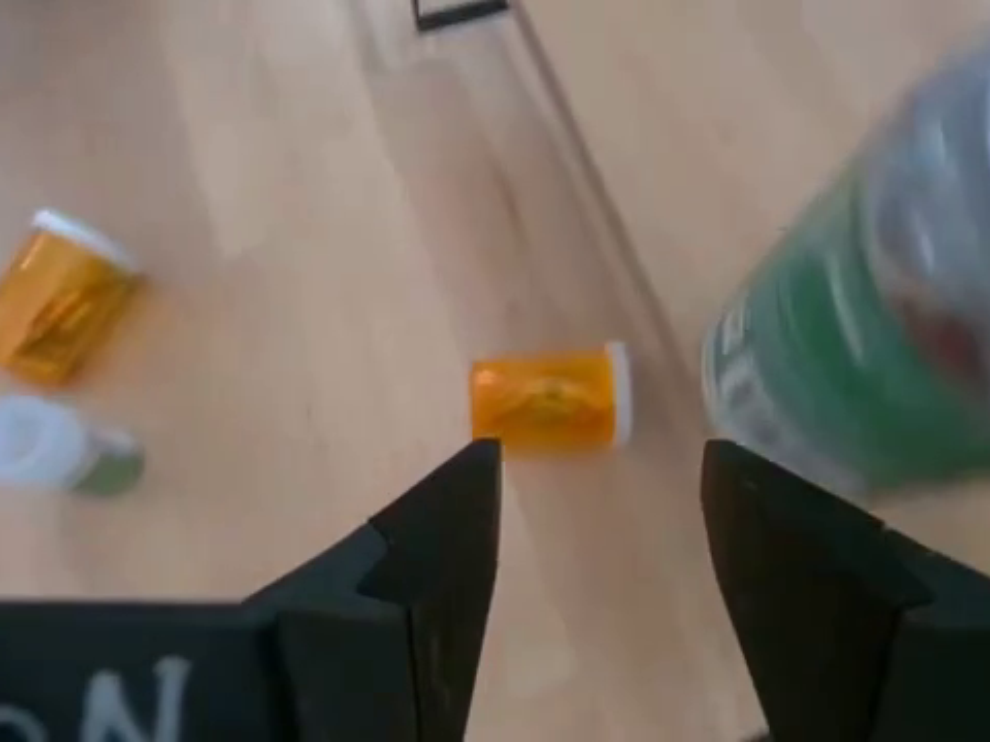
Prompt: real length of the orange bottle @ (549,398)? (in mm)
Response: I'd guess 69 mm.

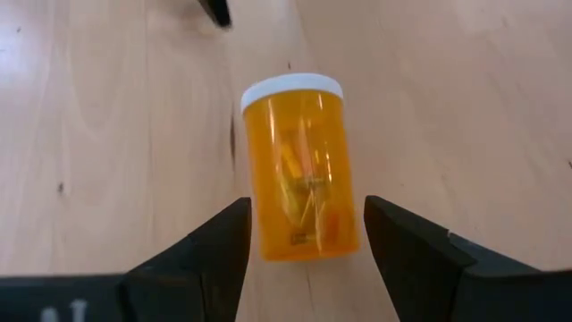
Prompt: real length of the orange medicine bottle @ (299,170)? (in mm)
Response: I'd guess 62 mm.

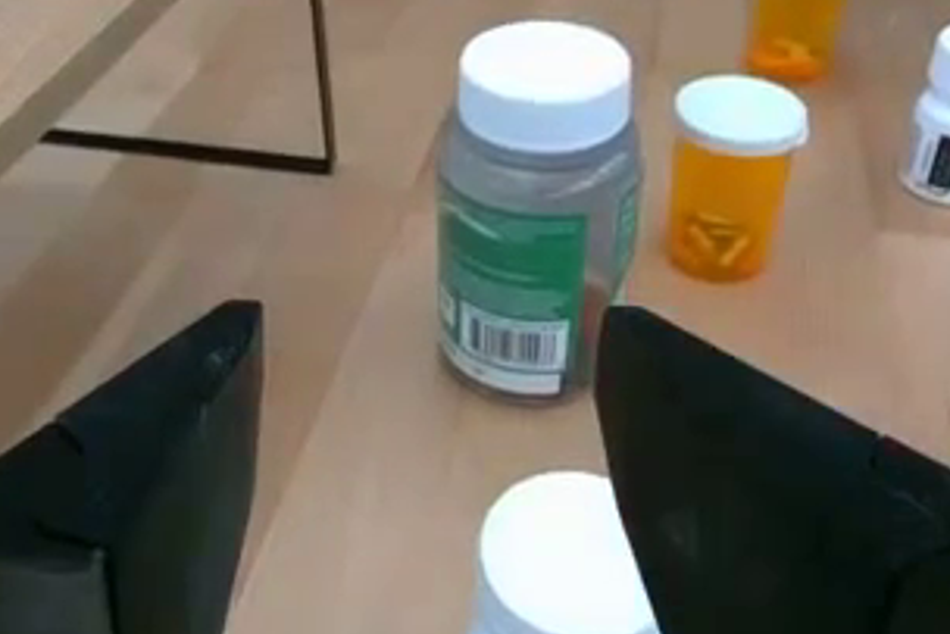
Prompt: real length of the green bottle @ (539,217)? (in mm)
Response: I'd guess 126 mm.

